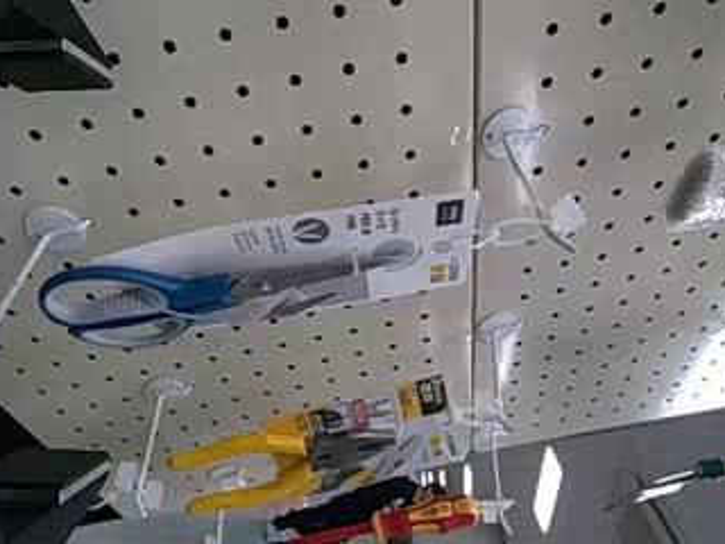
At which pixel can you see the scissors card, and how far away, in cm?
[316, 232], 22.0cm

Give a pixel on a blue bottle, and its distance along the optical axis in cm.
There isn't a blue bottle in this view.

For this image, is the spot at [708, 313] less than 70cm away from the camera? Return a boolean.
True

